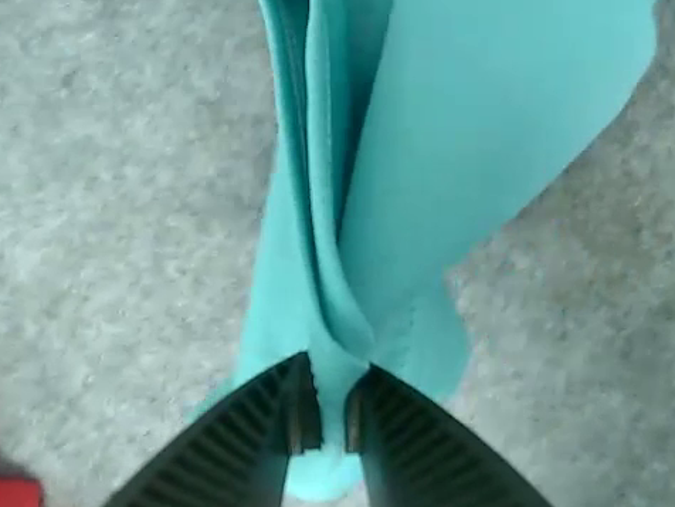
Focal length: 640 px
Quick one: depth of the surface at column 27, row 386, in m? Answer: 0.264 meters.
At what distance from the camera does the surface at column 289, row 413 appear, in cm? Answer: 11.8 centimeters.
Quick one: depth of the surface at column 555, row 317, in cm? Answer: 22.7 centimeters.
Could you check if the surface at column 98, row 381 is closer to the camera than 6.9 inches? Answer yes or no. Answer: No.
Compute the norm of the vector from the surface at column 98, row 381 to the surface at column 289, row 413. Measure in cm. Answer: 16.7 centimeters.
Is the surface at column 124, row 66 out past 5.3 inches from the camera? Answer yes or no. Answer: Yes.
